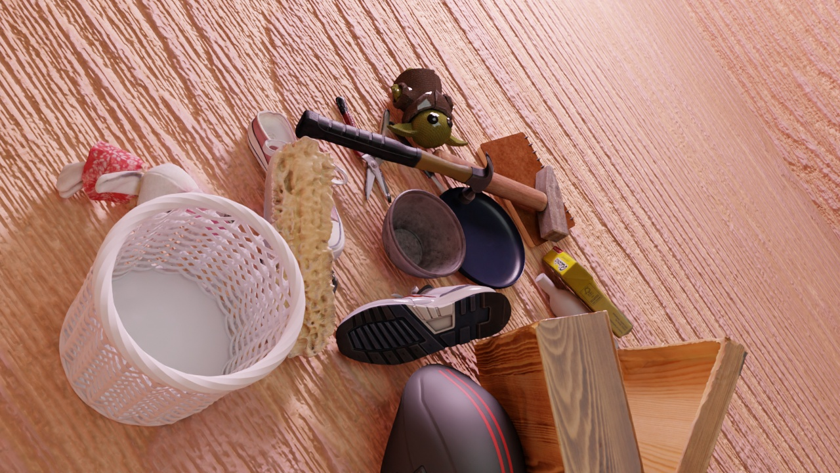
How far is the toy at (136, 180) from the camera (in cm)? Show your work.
Edge pixels: (58, 175), (201, 190)
Actual size ≈ 16.3 cm
Size in the image = √((201 − 58)² + (190 − 175)²) = 144 px
Focal length ≈ 600 px
Distance from the camera = focal length × actual size ÷ size in the image = 600 × 16.3 ÷ 144 = 67.9 cm
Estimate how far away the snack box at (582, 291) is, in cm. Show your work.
Edge pixels: (548, 251), (630, 331)
Actual size ≈ 21.4 cm
Size in the image = √((630 − 548)² + (331 − 251)²) = 115 px
Distance from the camera = focal length × actual size ÷ size in the image = 600 × 21.4 ÷ 115 = 111.7 cm
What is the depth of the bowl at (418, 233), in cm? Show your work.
Edge pixels: (422, 190), (422, 278)
Actual size ≈ 13.7 cm
Size in the image = 278 − 190 = 88 px
Distance from the camera = focal length × actual size ÷ size in the image = 600 × 13.7 ÷ 88 = 93.4 cm
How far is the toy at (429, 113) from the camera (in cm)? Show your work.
Edge pixels: (429, 68), (429, 149)
Actual size ≈ 14.2 cm
Size in the image = 149 − 68 = 81 px
Distance from the camera = focal length × actual size ÷ size in the image = 600 × 14.2 ÷ 81 = 105.2 cm
